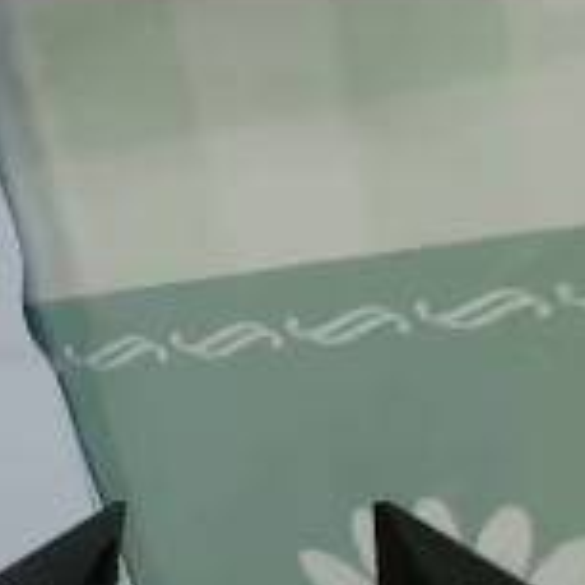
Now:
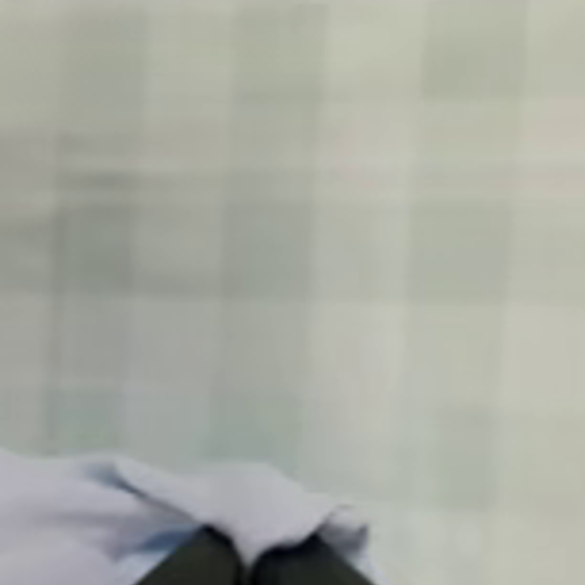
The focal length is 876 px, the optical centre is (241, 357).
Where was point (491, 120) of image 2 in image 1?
out of view
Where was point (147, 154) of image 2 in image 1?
out of view
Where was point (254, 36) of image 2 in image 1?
out of view
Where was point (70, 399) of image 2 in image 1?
out of view
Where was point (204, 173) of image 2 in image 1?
out of view
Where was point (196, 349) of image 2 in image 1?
out of view
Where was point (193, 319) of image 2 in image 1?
out of view
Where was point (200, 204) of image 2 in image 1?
out of view
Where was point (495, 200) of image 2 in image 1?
out of view
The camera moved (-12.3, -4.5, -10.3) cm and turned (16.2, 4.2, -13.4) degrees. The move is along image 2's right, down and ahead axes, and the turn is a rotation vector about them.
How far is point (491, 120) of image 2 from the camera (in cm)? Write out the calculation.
Match in image 1: out of view, so can't triangulate
Depth ~ 35.2 cm
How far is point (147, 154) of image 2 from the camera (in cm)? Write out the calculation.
Match in image 1: out of view, so can't triangulate
Depth ~ 38.5 cm
